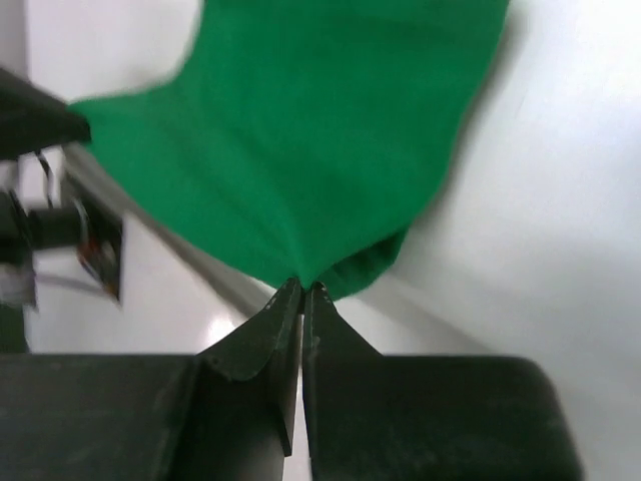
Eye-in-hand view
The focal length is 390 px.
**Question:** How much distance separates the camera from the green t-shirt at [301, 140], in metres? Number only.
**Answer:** 0.218

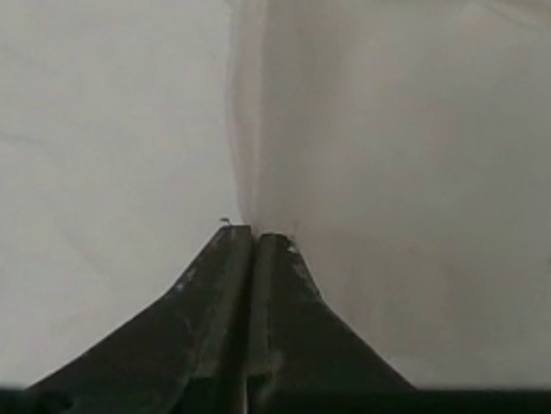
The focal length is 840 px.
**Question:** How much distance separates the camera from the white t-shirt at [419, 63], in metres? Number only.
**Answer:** 0.210

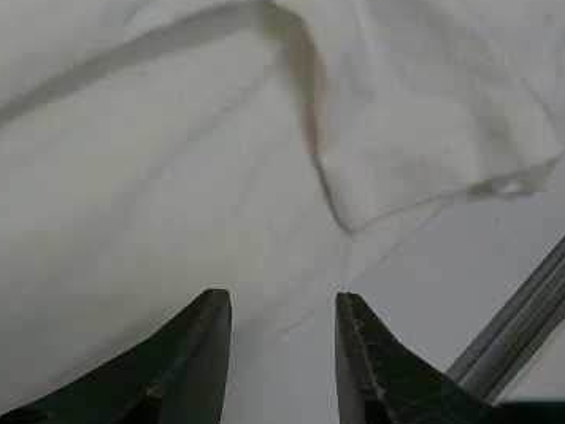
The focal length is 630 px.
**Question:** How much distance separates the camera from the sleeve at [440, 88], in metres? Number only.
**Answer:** 0.256

